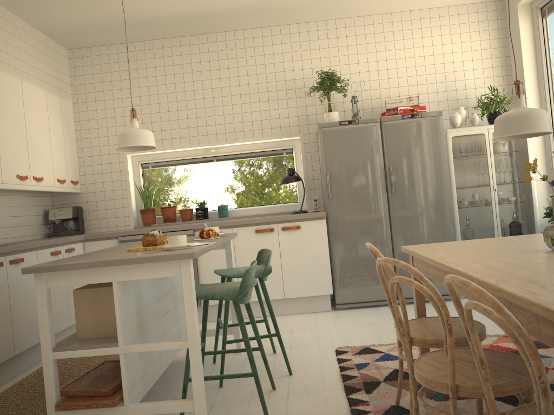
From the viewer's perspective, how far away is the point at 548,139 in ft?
15.0

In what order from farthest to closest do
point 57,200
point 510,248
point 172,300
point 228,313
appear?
point 57,200, point 172,300, point 228,313, point 510,248

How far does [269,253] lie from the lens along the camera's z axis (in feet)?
10.2

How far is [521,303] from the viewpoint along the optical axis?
1.16 m

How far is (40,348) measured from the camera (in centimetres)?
374

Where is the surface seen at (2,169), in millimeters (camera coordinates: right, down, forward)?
(-2150, -267, 3765)

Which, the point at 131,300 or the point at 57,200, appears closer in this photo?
the point at 131,300

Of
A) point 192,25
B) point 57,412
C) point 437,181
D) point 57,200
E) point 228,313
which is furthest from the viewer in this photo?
point 57,200

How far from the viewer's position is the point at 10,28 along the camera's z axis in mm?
4073

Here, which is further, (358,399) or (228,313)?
(228,313)

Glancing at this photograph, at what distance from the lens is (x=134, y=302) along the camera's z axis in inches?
94.4

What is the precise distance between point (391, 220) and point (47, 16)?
141 inches

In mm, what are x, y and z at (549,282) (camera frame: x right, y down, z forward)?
(728, 211, 1279)

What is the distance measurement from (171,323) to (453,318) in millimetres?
1671

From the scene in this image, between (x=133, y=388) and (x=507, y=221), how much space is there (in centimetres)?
363

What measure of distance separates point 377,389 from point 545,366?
0.95m

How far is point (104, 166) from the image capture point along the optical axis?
508cm

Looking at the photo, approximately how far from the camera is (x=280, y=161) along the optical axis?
5171mm

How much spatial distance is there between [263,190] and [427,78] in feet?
6.76

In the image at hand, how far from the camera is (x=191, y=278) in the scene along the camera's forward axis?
7.08 ft

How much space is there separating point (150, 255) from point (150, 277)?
0.35ft

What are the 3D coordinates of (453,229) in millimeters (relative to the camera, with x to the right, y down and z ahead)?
(1623, 234, 4408)

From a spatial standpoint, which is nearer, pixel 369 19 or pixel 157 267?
pixel 157 267
